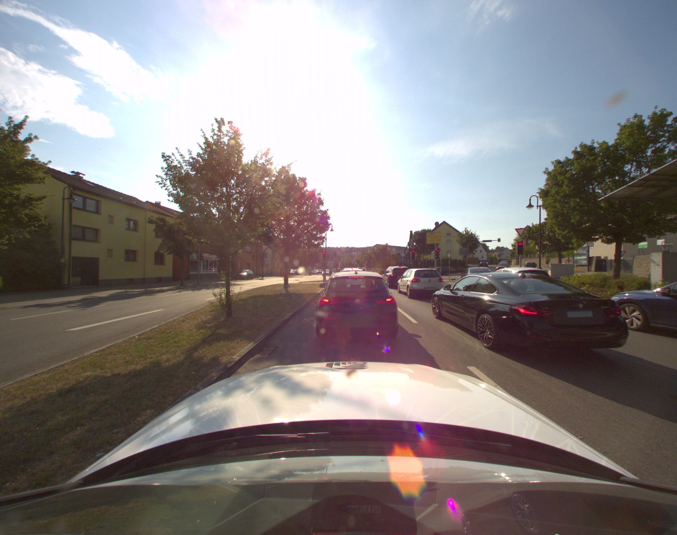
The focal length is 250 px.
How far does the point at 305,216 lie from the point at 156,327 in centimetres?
1004

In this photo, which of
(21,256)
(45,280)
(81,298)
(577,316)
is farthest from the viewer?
(45,280)

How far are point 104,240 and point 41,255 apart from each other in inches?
169

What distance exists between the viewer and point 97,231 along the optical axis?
778 inches

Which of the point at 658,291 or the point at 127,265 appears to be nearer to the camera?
the point at 658,291

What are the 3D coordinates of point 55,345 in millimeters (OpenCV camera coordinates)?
(-5937, 1623, 5233)

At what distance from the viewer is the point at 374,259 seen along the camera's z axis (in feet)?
249

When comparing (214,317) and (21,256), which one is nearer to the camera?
(214,317)

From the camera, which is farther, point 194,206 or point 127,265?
point 127,265

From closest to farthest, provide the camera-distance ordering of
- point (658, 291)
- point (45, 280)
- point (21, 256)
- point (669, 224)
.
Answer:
point (658, 291), point (669, 224), point (21, 256), point (45, 280)

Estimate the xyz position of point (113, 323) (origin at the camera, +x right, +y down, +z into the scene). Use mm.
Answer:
(-6557, 1622, 7234)

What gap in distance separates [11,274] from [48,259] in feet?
6.87

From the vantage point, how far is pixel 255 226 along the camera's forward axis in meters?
6.66

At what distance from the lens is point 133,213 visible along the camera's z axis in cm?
2285

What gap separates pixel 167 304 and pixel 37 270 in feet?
41.6

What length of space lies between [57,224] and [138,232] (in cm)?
612

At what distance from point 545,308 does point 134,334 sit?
822 cm

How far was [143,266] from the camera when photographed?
24.2m

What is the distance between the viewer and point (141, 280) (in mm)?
23918

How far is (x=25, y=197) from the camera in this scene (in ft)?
38.7

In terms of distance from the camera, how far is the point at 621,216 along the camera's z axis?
41.8 ft

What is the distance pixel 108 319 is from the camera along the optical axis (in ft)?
25.6

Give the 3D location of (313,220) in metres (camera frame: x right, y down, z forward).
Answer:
(-1.97, -2.93, 16.57)
